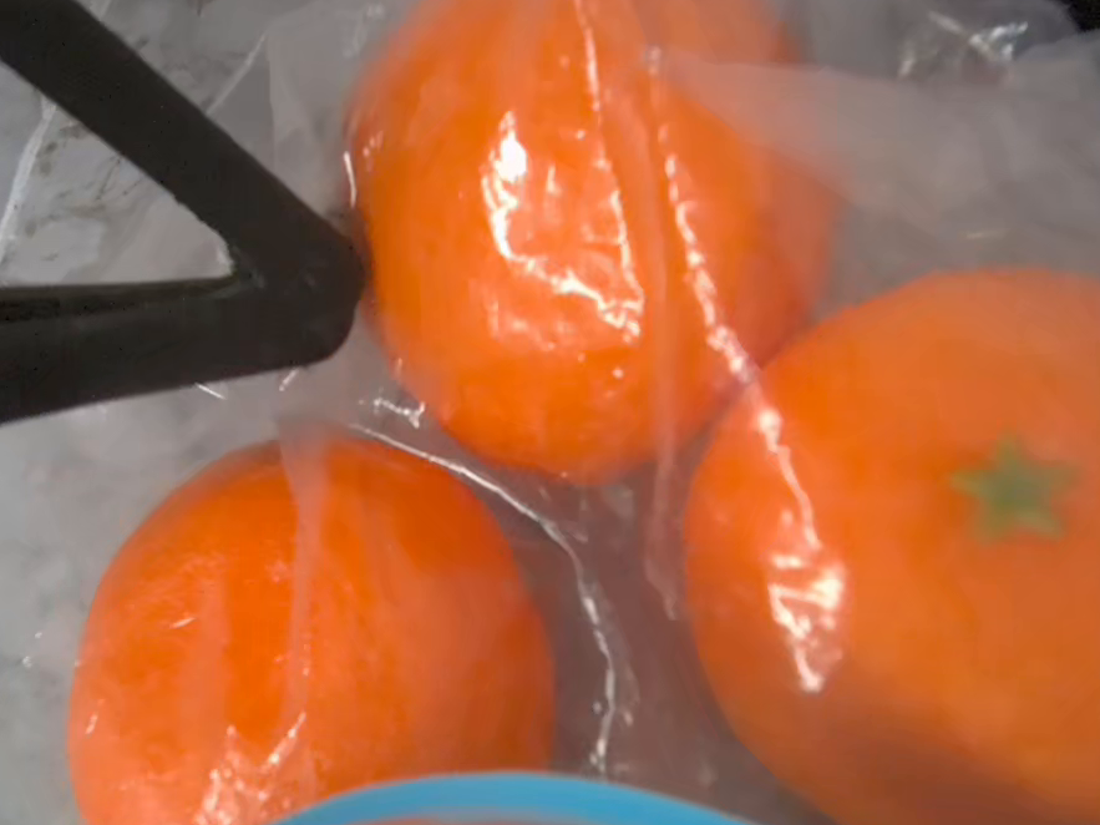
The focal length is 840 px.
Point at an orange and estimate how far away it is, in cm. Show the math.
Location: (596, 243)
Endpoints: (370, 261), (776, 157)
Size in pixels = √((776 − 370)² + (261 − 157)²) = 419 px
Real size ≈ 5.7 cm
Distance from the camera = focal length × real size ÷ size in pixels = 840 × 5.7 ÷ 419 = 11.4 cm
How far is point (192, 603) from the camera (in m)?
0.126
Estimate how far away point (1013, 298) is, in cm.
10.2
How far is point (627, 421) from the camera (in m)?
0.114
